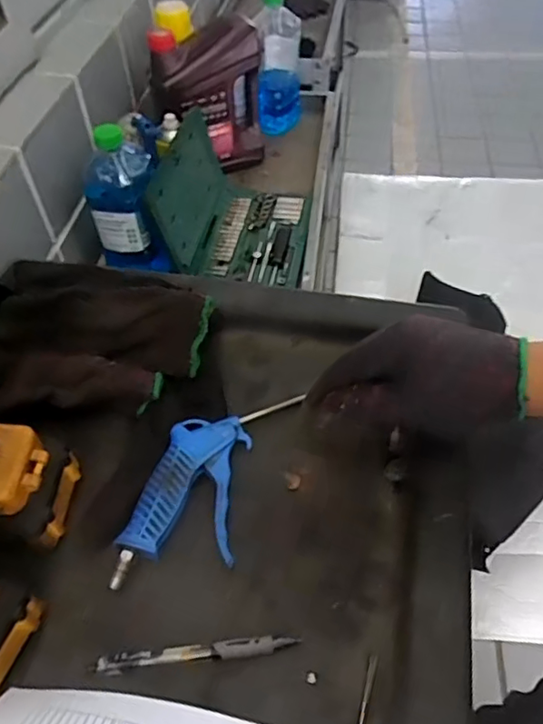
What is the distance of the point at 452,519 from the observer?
1.383ft

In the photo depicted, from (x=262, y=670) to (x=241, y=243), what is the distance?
2.449 feet

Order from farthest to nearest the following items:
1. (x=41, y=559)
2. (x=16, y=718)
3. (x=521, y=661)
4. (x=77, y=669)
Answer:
(x=521, y=661) > (x=41, y=559) > (x=77, y=669) > (x=16, y=718)

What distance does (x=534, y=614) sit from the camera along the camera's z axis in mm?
1269

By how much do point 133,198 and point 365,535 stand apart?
0.605 m

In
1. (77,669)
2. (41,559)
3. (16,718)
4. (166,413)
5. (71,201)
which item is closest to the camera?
(16,718)

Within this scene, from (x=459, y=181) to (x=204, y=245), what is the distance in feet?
5.365

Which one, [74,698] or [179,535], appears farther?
[179,535]

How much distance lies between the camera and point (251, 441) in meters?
0.484

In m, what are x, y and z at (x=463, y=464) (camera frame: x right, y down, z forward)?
(0.150, 0.080, 0.453)

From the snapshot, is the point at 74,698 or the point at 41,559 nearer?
the point at 74,698

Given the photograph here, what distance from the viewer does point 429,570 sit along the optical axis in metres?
0.406

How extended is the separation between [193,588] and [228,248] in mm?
680

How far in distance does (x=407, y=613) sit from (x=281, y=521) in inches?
4.55

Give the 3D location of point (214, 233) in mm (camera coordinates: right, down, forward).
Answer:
(-102, -232, 1039)

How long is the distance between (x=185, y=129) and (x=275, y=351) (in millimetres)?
586

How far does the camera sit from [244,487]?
0.474 metres

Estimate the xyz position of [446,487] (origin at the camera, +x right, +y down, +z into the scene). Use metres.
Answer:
(0.132, 0.095, 0.440)

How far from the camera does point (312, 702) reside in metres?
0.373

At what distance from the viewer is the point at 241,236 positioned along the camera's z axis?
1021 millimetres

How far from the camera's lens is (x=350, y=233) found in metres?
2.137

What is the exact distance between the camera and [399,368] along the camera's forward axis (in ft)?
1.304
